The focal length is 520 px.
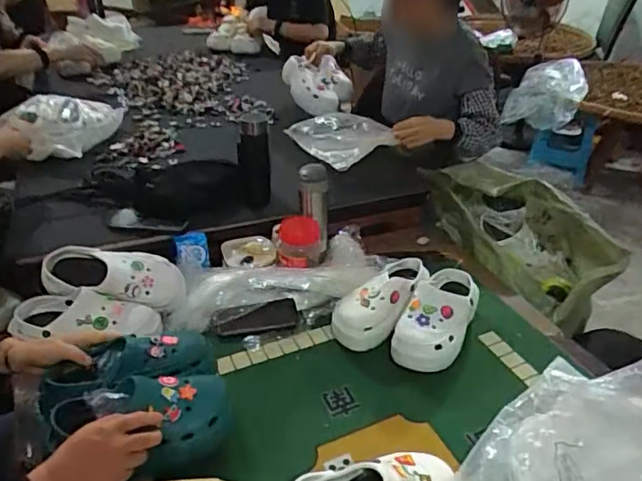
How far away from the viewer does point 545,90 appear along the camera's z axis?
2554 millimetres

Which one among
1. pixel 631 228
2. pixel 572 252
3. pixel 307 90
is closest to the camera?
pixel 572 252

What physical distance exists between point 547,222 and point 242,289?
0.80 metres

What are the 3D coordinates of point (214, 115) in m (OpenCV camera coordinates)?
(-0.311, -0.365, 1.518)

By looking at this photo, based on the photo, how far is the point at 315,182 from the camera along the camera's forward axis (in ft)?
3.51

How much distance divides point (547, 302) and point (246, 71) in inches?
46.90

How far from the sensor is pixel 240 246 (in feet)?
3.55

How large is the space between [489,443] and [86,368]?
0.62 m

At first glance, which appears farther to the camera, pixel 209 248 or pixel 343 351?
pixel 209 248

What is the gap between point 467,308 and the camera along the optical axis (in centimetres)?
94.0

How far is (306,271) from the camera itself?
1041 millimetres

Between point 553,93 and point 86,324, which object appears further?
point 553,93

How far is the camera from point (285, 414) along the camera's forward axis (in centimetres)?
83.1

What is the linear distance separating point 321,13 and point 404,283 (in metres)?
1.26

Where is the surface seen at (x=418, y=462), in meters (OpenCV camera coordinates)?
(0.127, 0.289, 0.679)

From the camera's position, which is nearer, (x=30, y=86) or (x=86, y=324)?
(x=86, y=324)

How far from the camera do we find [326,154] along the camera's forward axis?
1.27 meters

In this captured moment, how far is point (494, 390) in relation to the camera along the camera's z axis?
2.801 feet

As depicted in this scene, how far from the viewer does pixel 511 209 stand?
1.33 metres

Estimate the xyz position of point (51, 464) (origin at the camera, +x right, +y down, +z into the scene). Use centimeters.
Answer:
(-32.2, 26.7, 62.1)

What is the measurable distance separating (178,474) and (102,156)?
86.3 cm

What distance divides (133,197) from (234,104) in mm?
556

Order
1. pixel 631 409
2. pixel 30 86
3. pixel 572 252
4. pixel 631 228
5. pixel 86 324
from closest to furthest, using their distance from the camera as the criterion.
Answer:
pixel 631 409
pixel 86 324
pixel 572 252
pixel 30 86
pixel 631 228
